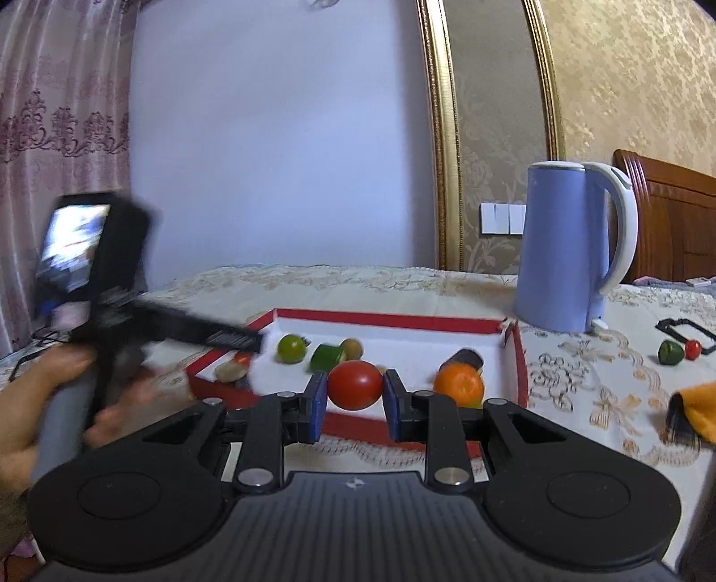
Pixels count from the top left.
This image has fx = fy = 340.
If I'm setting the blue kettle down, will it need less room than the green fruit at (291,346)?
Answer:
No
Reading the image from right to left, which do you come to first, the blue kettle or the green fruit at (291,346)?
Answer:
The blue kettle
Would the claim that the green fruit at (291,346) is smaller than the blue kettle be incorrect for the real objects?
Answer:
No
Sweeping the gripper from the image's left edge toward its right edge, which object does it meet first, the green fruit at (291,346) or the blue kettle?
Answer:
The green fruit
